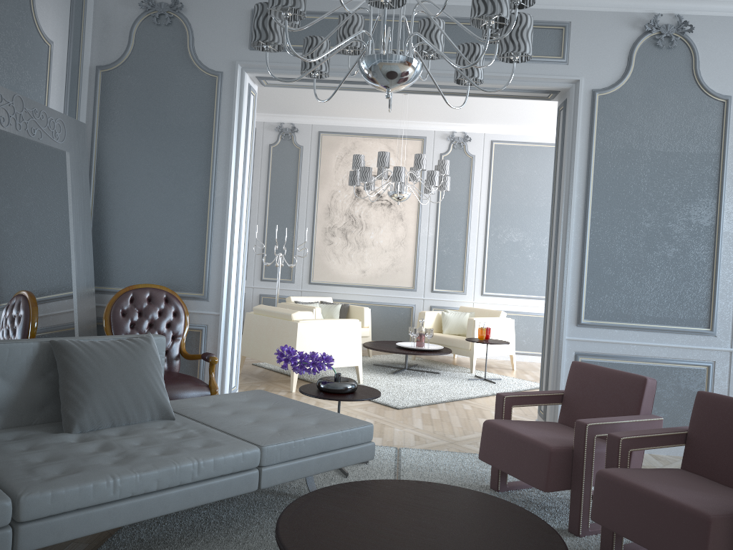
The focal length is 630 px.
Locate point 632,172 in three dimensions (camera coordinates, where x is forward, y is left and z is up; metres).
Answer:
(3.85, -1.61, 0.56)

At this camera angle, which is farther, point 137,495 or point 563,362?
point 563,362

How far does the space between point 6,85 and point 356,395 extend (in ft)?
7.76

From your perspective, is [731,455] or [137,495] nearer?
[137,495]

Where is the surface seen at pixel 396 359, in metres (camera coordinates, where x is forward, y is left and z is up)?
(6.93, -0.33, -1.04)

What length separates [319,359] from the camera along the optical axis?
313 centimetres

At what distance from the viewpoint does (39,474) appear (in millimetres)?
1835

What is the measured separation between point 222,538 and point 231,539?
3 centimetres

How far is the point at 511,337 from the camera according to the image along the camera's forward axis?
6.75 m

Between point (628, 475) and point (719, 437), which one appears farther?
point (719, 437)

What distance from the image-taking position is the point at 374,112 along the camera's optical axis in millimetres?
7157

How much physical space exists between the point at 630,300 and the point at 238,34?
2932 mm

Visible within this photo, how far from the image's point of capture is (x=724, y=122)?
3.81 meters

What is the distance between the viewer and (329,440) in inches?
98.0

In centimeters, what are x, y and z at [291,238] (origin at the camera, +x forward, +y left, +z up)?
(764, 90, 31)

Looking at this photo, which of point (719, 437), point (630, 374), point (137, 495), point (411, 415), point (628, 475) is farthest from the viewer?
point (411, 415)

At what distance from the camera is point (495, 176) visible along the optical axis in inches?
295

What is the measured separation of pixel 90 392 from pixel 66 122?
2.05 metres

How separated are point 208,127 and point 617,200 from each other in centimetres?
257

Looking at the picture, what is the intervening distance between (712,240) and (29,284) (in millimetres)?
3873

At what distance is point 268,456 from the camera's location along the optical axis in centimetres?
227

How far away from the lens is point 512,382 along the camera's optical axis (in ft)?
19.6

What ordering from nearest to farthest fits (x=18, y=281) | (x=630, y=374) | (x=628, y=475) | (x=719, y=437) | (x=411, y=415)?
(x=628, y=475)
(x=719, y=437)
(x=630, y=374)
(x=18, y=281)
(x=411, y=415)
